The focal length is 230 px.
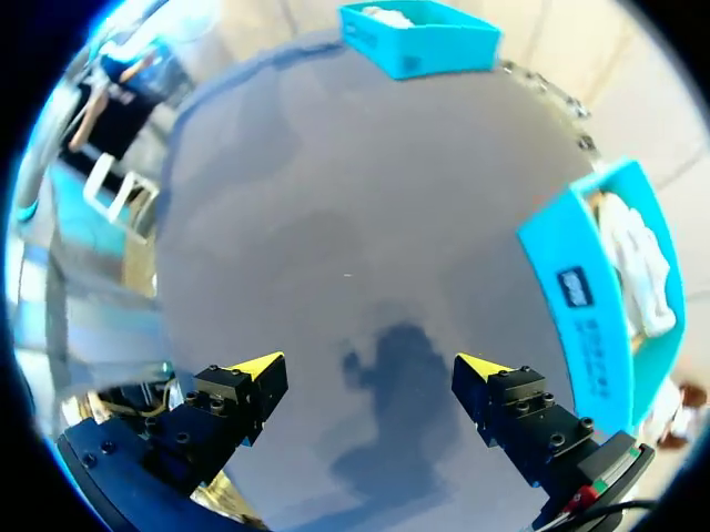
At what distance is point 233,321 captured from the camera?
310mm

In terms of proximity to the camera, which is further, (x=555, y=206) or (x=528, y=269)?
(x=528, y=269)

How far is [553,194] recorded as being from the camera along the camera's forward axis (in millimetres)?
301

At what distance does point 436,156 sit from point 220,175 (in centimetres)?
41.0

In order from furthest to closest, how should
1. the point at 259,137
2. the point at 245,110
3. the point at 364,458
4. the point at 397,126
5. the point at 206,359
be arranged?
the point at 245,110
the point at 259,137
the point at 397,126
the point at 206,359
the point at 364,458

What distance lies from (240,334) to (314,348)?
12.3 centimetres

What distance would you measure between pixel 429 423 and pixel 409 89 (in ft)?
1.96

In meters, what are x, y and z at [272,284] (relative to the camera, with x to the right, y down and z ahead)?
(-0.141, 0.016, 0.315)

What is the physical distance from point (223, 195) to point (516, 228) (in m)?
0.50

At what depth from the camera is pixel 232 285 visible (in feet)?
1.05

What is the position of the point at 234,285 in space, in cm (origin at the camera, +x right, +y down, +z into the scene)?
(-21.2, 2.0, 32.1)

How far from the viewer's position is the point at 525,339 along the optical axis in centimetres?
26.8

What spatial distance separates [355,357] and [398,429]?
0.12 m

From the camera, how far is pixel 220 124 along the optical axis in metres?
0.41

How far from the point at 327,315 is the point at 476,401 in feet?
0.79

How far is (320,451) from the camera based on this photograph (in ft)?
0.87

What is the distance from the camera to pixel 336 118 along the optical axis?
36.6 centimetres

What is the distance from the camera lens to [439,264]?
0.981 ft

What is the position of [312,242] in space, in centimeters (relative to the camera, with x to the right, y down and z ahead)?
(-8.2, -4.3, 32.1)

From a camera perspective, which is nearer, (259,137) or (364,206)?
(364,206)

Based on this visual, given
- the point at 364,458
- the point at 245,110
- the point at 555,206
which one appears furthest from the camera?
the point at 245,110

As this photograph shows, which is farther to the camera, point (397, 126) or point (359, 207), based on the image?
point (397, 126)

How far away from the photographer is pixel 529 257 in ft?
0.93
